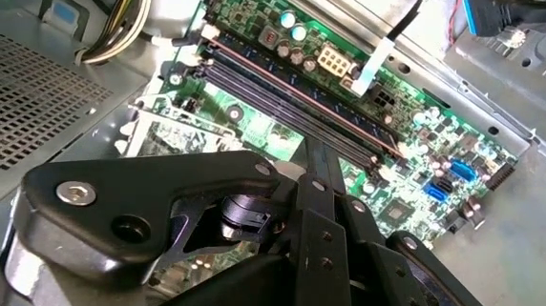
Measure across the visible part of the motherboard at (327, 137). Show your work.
True span ~ 24.6 cm
Opposite edges: (177, 57), (483, 220)
Span in pixels = sqrt((483 - 177)**2 + (220 - 57)**2) = 347 px
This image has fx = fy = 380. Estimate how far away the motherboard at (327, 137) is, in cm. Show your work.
Distance = focal length * true span / span in pixels = 380 * 24.6 / 347 = 26.9 cm
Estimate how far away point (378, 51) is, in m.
0.22
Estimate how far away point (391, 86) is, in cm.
25.1
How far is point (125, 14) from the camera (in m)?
0.22
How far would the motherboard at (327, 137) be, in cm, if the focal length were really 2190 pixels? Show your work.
Distance = focal length * true span / span in pixels = 2190 * 24.6 / 347 = 155.3 cm
